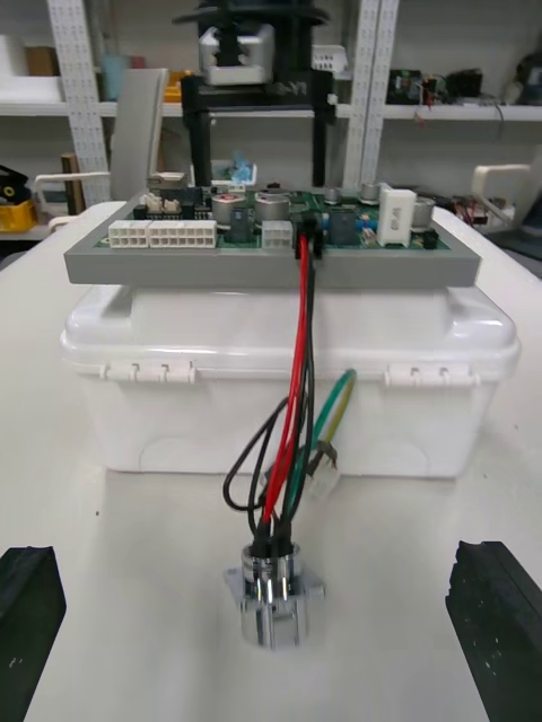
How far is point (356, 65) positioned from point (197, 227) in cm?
260.7

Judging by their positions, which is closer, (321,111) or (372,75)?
(321,111)

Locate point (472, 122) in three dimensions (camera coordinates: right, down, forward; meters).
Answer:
(1.296, -1.500, 2.767)

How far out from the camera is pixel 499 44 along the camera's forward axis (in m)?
2.68

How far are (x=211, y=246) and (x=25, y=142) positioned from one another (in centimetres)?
325.0

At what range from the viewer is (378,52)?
7.458 ft

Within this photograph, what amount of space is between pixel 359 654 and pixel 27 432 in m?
0.26

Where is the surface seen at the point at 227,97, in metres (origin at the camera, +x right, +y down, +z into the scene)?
(-0.029, -0.192, 0.321)

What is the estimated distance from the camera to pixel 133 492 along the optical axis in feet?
0.90

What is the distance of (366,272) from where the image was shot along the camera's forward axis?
0.692ft

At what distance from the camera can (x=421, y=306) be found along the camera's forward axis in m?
0.23

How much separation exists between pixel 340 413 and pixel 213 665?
0.449 feet

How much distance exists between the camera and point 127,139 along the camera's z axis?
4.052ft

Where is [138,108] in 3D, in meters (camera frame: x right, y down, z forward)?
(-0.334, -0.652, 1.140)

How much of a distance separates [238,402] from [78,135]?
2680 mm

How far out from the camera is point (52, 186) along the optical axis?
102.69 inches

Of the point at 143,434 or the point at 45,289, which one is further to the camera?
the point at 45,289

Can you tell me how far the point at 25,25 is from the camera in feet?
8.17

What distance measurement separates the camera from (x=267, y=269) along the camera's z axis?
0.21m

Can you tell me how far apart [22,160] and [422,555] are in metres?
3.39

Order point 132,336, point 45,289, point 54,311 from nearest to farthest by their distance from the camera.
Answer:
1. point 132,336
2. point 54,311
3. point 45,289

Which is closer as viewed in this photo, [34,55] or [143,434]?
[143,434]

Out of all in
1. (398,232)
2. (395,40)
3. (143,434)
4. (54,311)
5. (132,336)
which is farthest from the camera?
(395,40)
